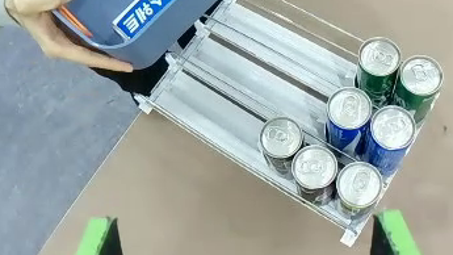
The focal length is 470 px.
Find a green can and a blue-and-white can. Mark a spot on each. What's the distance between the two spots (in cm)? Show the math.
Green can: at (422, 75), depth ≈ 53.1 cm
Blue-and-white can: at (348, 105), depth ≈ 53.0 cm
Offset in the image plane ≈ 9.7 cm
Depth offset = 53.1 - 53.0 = 0.1 cm
Straight-line distance = √(offset in the image plane² + depth offset²) = √(9.7² + 0.1²) = 9.7 cm
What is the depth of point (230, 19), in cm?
76.5
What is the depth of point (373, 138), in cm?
50.9
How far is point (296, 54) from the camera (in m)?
0.719
